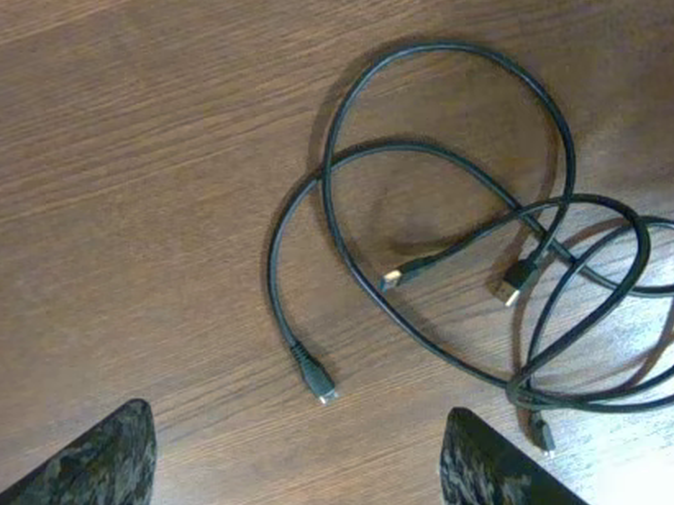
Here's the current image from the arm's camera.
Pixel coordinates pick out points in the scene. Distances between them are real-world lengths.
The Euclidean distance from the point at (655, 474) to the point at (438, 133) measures 29 centimetres.
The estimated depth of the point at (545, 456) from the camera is 39 centimetres.
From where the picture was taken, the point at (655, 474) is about 40 centimetres away.
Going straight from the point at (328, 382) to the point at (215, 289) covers 10 centimetres.
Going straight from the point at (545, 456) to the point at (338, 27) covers 33 centimetres.
